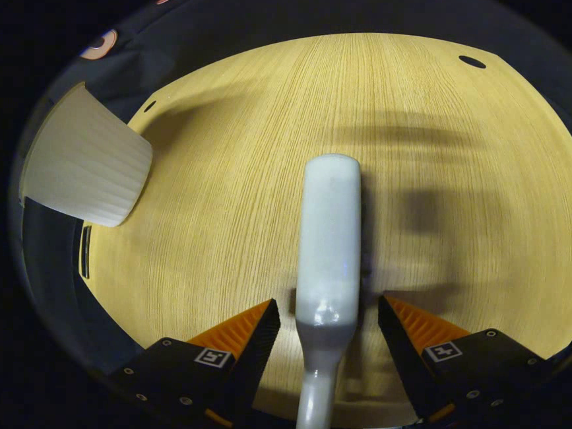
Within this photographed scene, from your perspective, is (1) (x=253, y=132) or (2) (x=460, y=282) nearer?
(2) (x=460, y=282)

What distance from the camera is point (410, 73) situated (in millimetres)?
172

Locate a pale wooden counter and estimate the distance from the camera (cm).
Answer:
[425, 169], 14.0 cm

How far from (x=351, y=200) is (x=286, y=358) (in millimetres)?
155

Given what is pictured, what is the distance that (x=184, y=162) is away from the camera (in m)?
0.250

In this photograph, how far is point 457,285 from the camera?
0.107 m

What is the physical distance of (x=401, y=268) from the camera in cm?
12.9

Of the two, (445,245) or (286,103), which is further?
(286,103)

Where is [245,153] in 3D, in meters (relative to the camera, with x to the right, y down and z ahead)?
(-0.045, -0.072, 0.212)

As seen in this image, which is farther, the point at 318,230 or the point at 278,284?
the point at 278,284

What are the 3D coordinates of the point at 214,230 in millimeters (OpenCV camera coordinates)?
(-71, 17, 200)

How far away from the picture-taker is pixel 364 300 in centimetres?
13.4

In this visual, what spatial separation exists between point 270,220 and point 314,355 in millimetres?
122

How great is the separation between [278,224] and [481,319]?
0.633 feet

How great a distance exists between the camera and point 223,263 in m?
0.186

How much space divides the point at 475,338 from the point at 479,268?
0.080m

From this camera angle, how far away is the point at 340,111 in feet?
0.609

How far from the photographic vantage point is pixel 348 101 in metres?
0.187

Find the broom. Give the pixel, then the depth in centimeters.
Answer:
[329, 235], 11.6 centimeters
